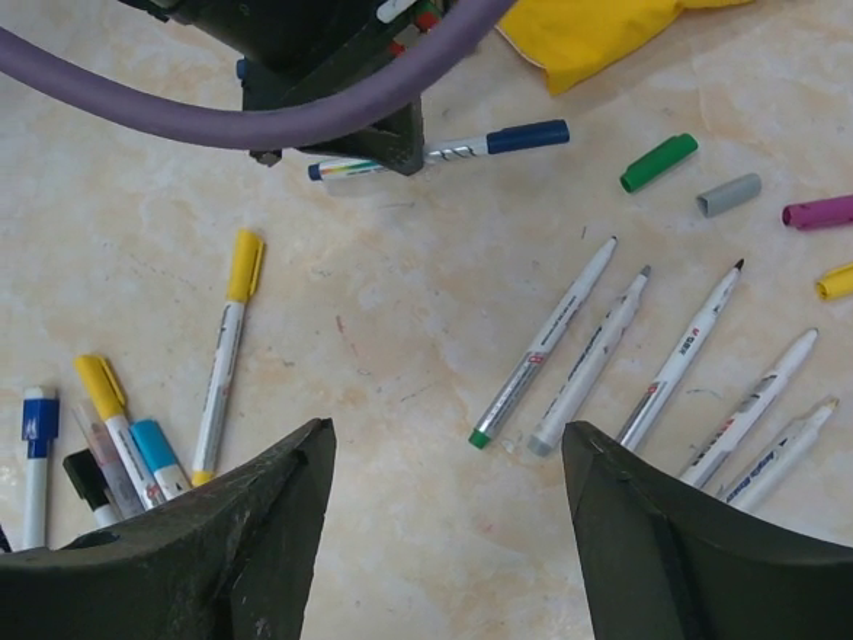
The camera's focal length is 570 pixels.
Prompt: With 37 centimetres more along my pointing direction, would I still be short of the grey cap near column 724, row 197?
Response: No

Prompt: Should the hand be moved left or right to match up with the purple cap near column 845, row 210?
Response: Right

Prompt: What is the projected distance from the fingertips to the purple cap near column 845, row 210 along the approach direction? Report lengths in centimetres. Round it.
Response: Around 15 centimetres

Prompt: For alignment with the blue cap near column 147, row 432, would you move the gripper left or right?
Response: Left

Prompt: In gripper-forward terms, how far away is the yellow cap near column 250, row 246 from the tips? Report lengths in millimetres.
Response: Around 170 millimetres

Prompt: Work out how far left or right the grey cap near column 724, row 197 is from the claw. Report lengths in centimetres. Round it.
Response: 14 centimetres to the right

